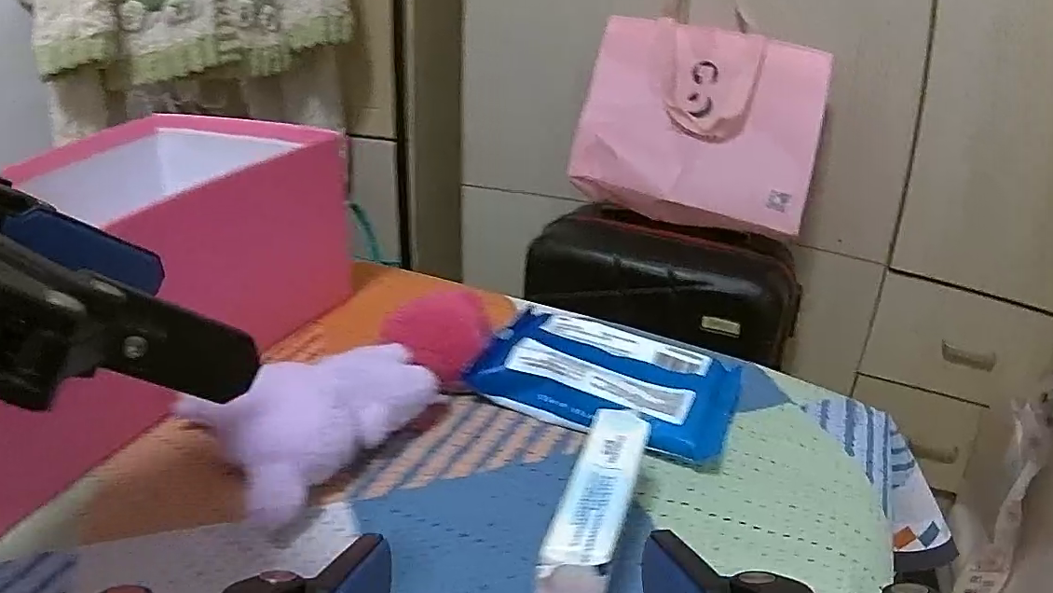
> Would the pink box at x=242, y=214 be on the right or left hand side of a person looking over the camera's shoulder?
left
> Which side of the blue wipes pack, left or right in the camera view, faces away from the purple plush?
right
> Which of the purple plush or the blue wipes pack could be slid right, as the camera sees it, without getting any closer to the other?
the blue wipes pack
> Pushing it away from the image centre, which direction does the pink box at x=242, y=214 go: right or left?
left
